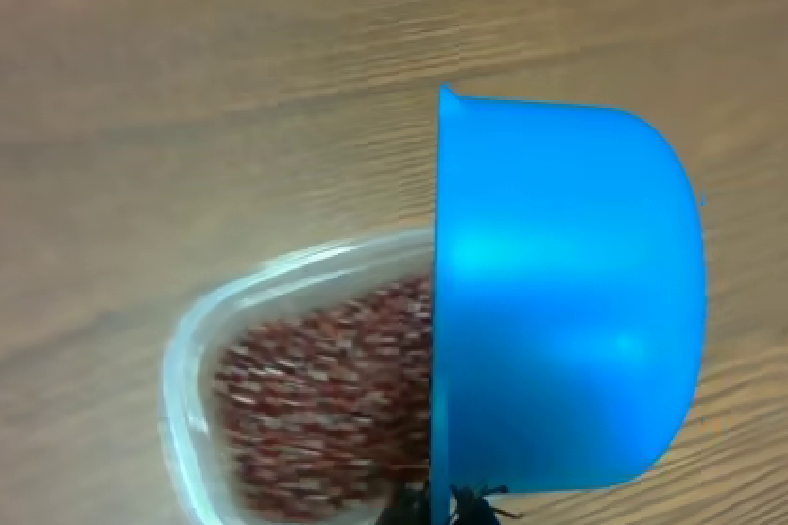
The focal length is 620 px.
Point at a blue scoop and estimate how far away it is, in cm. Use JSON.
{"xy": [569, 274], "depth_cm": 9.6}
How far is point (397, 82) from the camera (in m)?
0.354
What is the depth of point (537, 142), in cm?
10.7
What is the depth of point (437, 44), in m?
0.365
